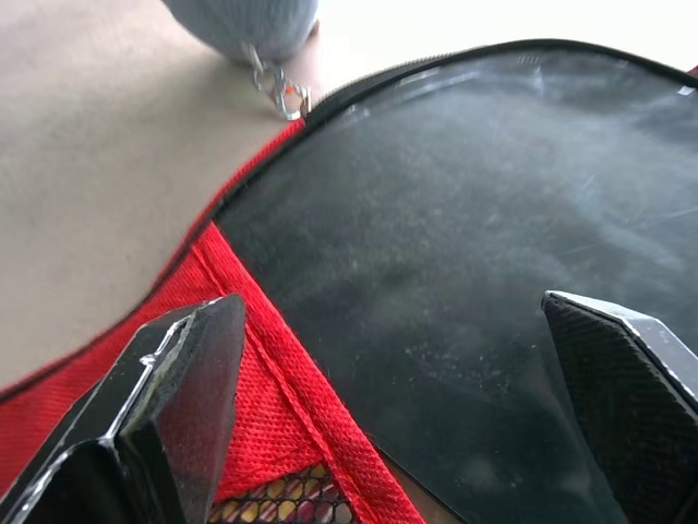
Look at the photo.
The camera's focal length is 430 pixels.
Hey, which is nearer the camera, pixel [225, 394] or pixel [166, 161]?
pixel [225, 394]
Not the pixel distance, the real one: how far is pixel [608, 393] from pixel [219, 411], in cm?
7.0 centimetres
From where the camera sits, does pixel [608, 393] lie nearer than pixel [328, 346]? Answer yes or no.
yes
